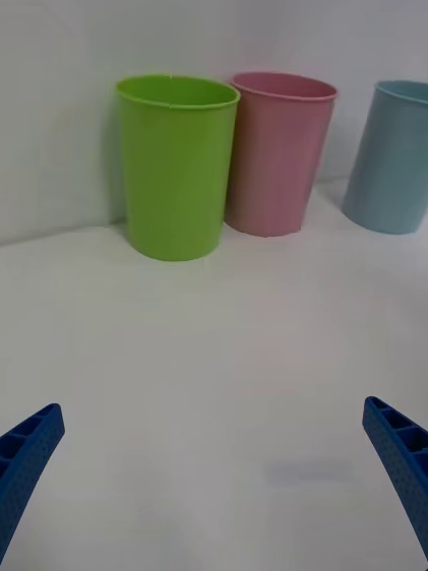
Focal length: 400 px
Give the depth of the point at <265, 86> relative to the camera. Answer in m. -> 0.668 m
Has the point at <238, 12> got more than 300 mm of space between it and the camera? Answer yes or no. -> yes
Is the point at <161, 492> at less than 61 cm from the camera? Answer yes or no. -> yes
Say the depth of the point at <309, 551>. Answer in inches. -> 11.9 in
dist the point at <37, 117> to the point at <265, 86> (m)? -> 0.361 m
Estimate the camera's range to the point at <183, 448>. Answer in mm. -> 362 mm
